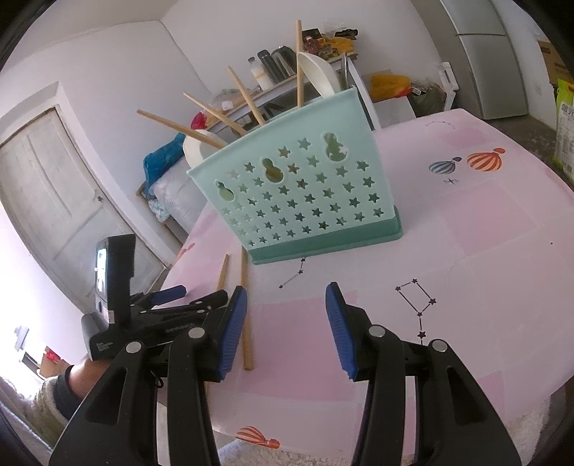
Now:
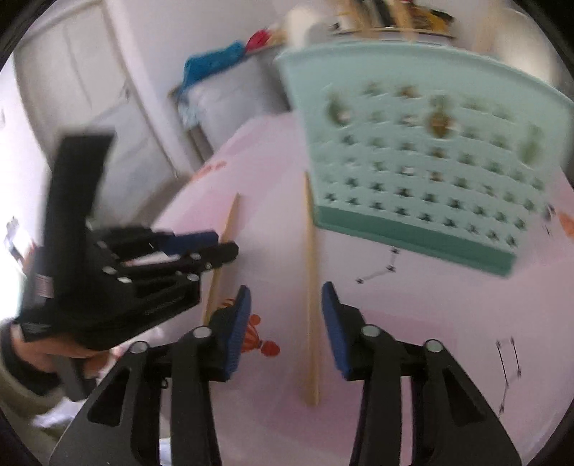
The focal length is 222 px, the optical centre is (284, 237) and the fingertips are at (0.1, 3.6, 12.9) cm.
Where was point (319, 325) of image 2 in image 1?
[249, 320]
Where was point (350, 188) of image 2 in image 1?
[256, 232]
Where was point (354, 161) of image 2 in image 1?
[248, 216]
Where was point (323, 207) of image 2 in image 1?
[250, 250]
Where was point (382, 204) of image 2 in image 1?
[278, 234]
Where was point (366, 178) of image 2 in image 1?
[260, 223]
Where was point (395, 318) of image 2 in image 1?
[304, 300]
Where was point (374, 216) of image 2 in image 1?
[279, 243]
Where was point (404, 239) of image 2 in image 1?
[305, 250]
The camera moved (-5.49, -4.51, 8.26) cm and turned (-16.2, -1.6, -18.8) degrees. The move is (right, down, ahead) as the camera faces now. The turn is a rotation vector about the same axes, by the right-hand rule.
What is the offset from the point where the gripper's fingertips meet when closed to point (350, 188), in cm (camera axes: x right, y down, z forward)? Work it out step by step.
Match in image 1: (256, 232)
Lens distortion: small
Without the rotation = (256, 232) rotated by (16.2, 1.6, 18.8) degrees = (275, 160)
Shift in x = 275 - 350 = -75 px
Pixels from centre = 275 - 284 = -9 px
Depth = (focal length * move right - pixels from centre * move ahead) / shift = (222 * (-5.49) - (-9) * 8.26) / (-75) = (-1218.78 - (-74.34)) / (-75) = -1144.44 / (-75) = 15.3 cm
Right of the camera ~ 4.8 cm
Down from the camera ~ -3.5 cm
Offset = (right, down, depth) - fingertips = (4.8, -3.5, 15.3) - (0.1, 3.6, 12.9) = (4.7, -7.1, 2.4) cm
Between the fingers? no
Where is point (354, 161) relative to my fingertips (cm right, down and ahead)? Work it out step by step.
Match in image 1: (248, 216)
Lens distortion: too large to triangulate
Estimated depth ~ 12.6 cm
Right of the camera ~ 4.3 cm
Down from the camera ~ -4.7 cm
Offset = (right, down, depth) - fingertips = (4.3, -4.7, 12.6) - (0.1, 3.6, 12.9) = (4.2, -8.3, -0.3) cm
Between the fingers? no
